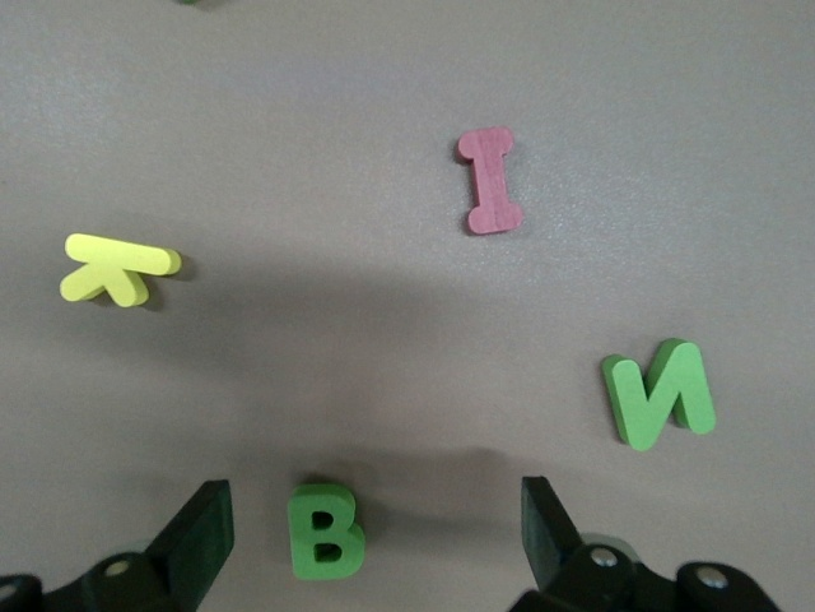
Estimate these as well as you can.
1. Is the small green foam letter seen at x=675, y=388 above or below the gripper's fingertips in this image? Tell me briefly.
The small green foam letter seen at x=675, y=388 appears above the gripper's fingertips in the image.
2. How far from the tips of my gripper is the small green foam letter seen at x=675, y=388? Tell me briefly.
The gap is 0.103 meters.
